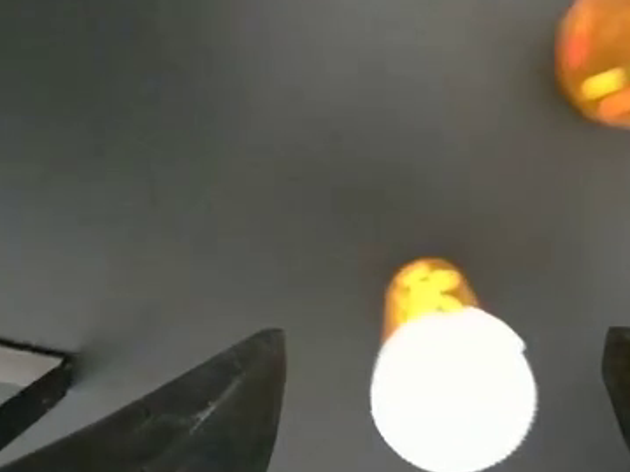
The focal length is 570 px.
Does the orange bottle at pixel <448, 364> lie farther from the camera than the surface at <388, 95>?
No.

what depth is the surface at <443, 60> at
13.6 centimetres.

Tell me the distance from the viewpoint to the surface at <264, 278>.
15.2 centimetres.

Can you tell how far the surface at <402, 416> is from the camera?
8.7 centimetres.

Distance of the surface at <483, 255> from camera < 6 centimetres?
No.

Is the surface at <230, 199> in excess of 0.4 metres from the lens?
No.

